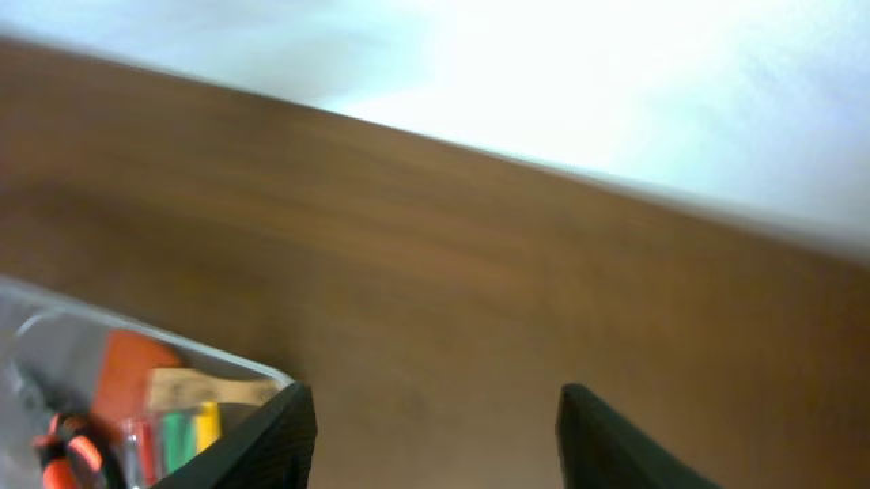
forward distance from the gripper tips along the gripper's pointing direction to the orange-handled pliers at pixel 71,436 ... 200 mm
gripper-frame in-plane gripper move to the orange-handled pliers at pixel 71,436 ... 312 mm left; 238 mm down
